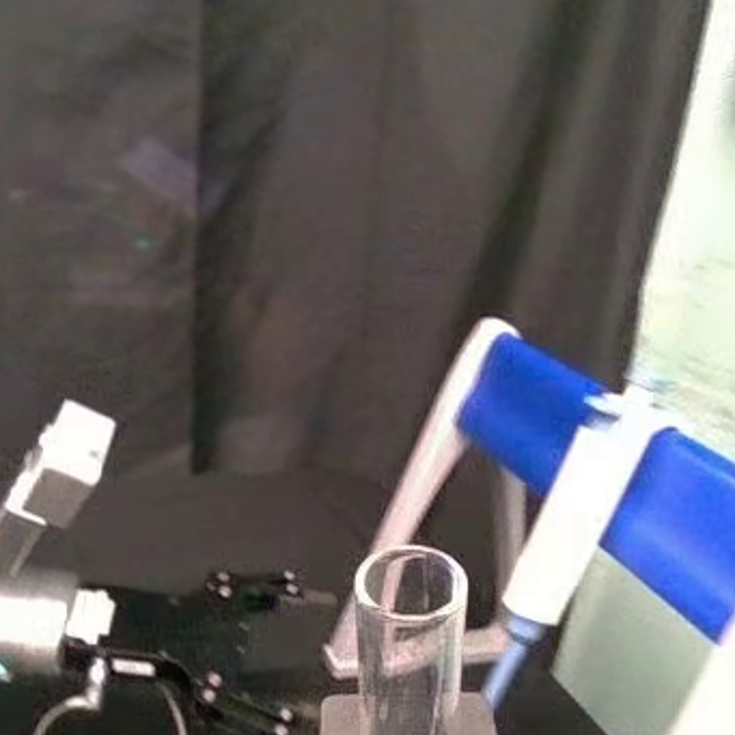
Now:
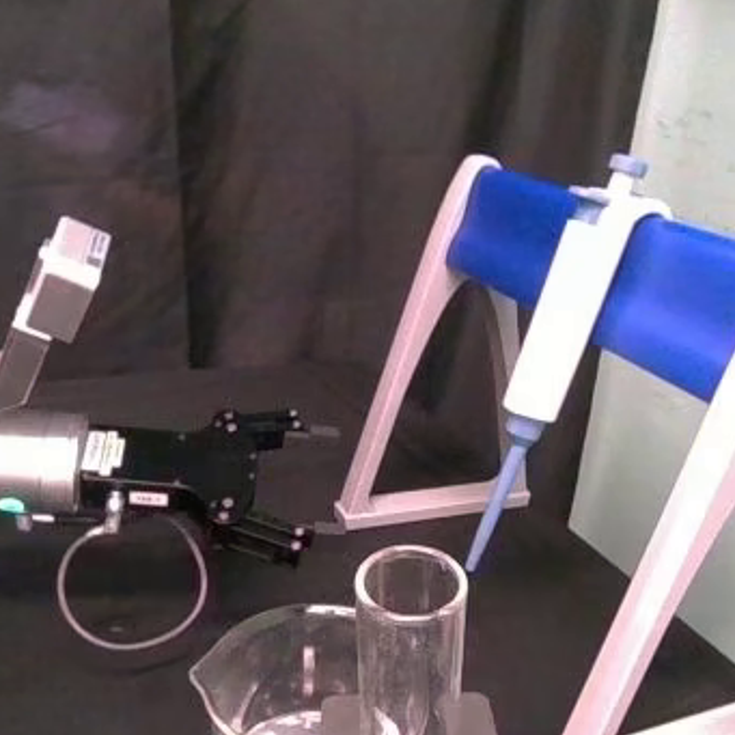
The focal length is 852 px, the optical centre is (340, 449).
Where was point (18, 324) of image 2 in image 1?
[13, 506]
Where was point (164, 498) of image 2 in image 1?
[150, 668]
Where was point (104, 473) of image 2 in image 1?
[90, 641]
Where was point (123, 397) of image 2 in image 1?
[121, 505]
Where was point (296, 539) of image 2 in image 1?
[281, 723]
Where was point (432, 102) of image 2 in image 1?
[451, 229]
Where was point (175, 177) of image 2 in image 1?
[190, 289]
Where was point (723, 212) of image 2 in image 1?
out of view
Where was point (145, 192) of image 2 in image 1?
[159, 302]
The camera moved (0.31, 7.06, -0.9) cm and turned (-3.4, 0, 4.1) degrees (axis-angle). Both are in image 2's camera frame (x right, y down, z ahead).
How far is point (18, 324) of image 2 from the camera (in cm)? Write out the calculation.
Same point in image 1: (13, 506)
Lens distortion: small
With the camera's turn undone = (13, 506) rotated by (3.4, 0, -4.1) degrees = (17, 479)
Disparity in y = 479 - 324 = 155 px
Pixels from centre = 479 - 449 = 30 px
Depth = (focal length · move down - pixels from centre · move ahead) / disparity = (852 · 7.06 - 30 · (-0.9)) / 155 = (6015.12 - (-27)) / 155 = 6042.12 / 155 = 39.0 cm
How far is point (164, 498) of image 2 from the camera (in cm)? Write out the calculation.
Same point in image 1: (150, 668)
Lens distortion: small
With the camera's turn undone = (150, 668) rotated by (3.4, 0, -4.1) degrees = (167, 628)
Disparity in y = 628 - 498 = 130 px
Pixels from centre = 628 - 449 = 179 px
Depth = (focal length · move down - pixels from centre · move ahead) / disparity = (852 · 7.06 - 179 · (-0.9)) / 130 = (6015.12 - (-161.1)) / 130 = 6176.22 / 130 = 47.5 cm
